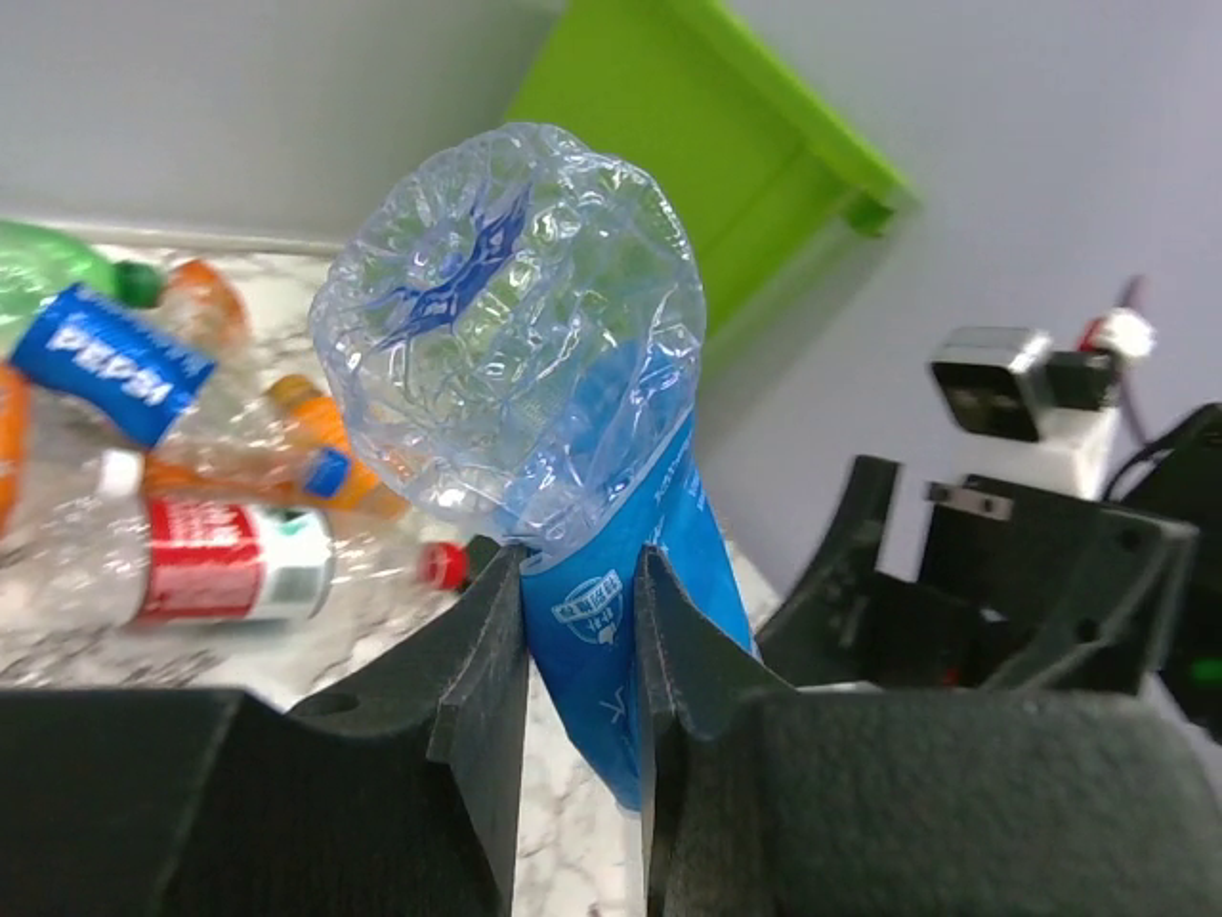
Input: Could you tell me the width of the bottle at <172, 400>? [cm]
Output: 6.3
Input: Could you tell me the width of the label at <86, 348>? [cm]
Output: 5.2
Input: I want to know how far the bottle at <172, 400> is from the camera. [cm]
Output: 38.8
